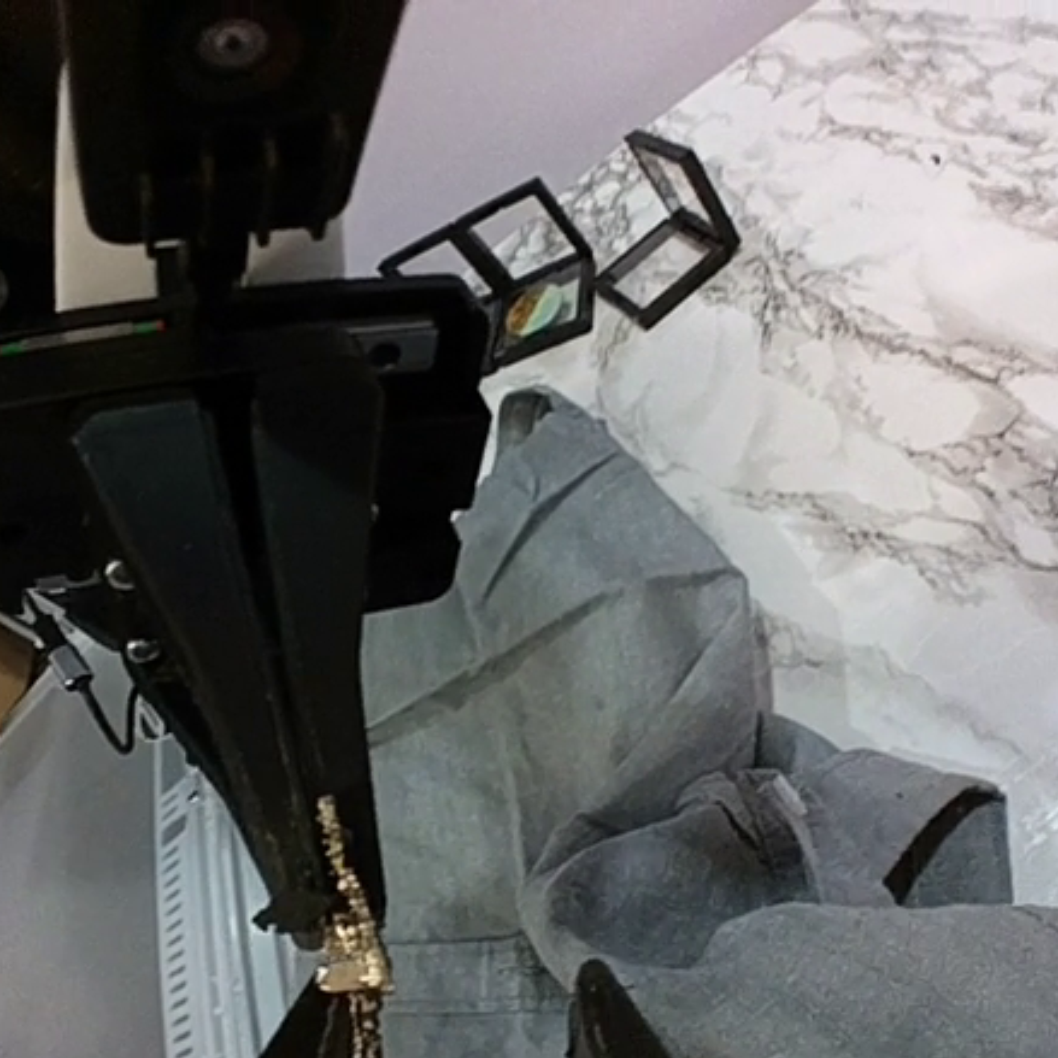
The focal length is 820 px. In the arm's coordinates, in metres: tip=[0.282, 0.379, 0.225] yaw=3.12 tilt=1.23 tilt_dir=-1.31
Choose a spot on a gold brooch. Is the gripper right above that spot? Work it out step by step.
Gold brooch: at (350, 929)
Where the gripper would land: (846, 1045)
Offset right in the image ≈ -0.004 m
Offset up in the image ≈ 0.007 m
Image right, in the arm's axes = (cos(yaw), sin(yaw)) = (cos(3.12), sin(3.12)) = (-1.000, 0.022)
Image up, in the arm's axes = (-sin(yaw), cos(yaw)) = (-0.022, -1.000)
Move = offset right · image right + offset up · image up = -0.004 · (-1.000, 0.022) + 0.007 · (-0.022, -1.000) = (0.004, -0.007) m
Target = tip + move = (0.282, 0.379) + (0.004, -0.007) = (0.286, 0.372) m
Distance to move = √(0.004² + (-0.007)²) = 0.008 m
Lined up (within 0.02 m)? 0.008 < 0.02, so yes
